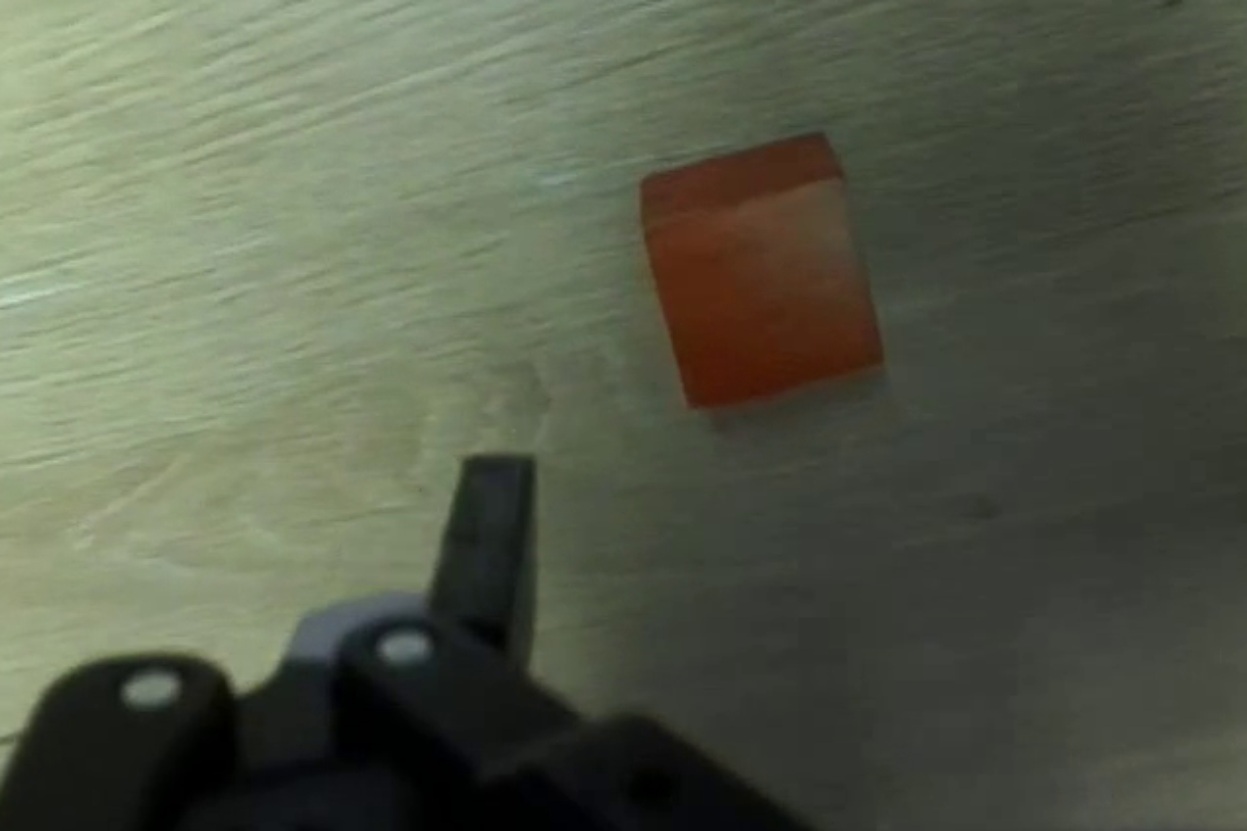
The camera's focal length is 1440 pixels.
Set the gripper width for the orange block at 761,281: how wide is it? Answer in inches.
1.5

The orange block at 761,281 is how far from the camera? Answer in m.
0.274

